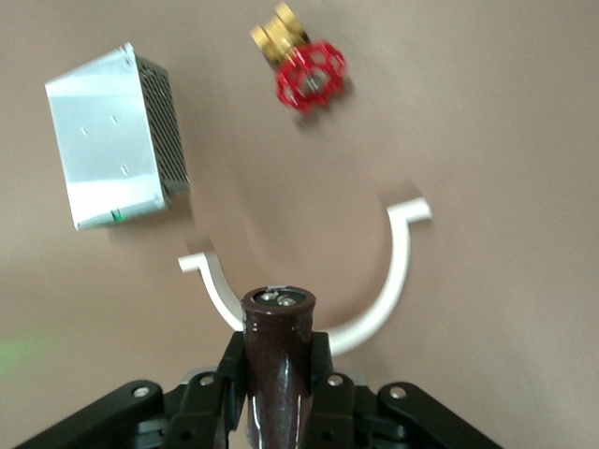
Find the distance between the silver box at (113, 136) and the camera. I'd say 11.5 in.
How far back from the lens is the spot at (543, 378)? 9.5 in or so.
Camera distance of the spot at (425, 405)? Roughly 4.1 in.
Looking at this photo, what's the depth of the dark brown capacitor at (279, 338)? Looks like 5.3 in.
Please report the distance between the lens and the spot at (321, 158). Close to 10.9 in.
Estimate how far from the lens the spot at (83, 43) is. I'd estimate 13.4 in.
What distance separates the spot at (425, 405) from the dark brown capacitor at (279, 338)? About 2.2 in.
